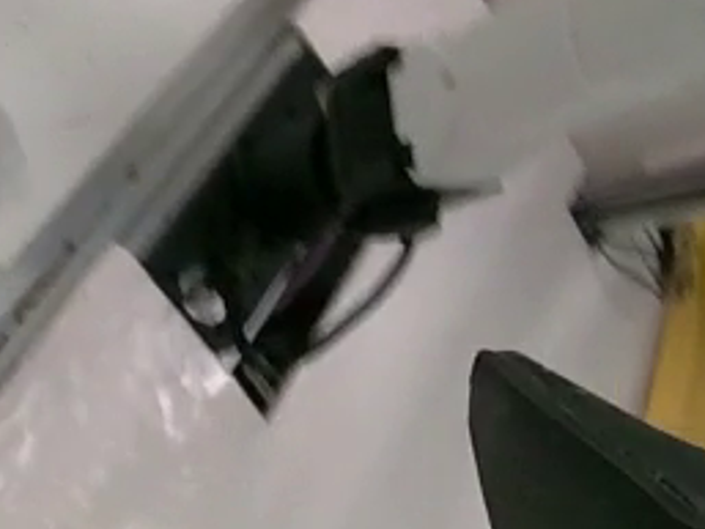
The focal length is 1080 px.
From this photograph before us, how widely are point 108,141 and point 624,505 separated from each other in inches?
18.01

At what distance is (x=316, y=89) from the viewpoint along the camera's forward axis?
2.134ft

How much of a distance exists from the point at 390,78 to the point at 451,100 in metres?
0.041

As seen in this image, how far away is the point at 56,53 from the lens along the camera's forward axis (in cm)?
51.2

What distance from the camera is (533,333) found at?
795 millimetres

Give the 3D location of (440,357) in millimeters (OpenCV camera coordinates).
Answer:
(54, 60, 705)

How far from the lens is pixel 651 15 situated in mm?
380

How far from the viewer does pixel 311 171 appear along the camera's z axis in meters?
0.561

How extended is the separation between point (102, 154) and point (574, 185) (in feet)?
1.510

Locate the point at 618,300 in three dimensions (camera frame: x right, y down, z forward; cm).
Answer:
(20.8, 2.8, 89.7)

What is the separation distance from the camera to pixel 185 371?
21.18 inches

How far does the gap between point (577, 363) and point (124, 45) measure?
1.454ft

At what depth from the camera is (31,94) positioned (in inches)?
19.55

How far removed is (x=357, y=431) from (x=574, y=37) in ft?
0.978

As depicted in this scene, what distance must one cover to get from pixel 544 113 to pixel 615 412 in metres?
0.329

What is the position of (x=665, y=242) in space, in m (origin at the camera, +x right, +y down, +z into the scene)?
(0.256, -0.019, 0.942)

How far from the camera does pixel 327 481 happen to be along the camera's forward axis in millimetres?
606

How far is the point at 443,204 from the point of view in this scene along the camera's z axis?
51.0cm
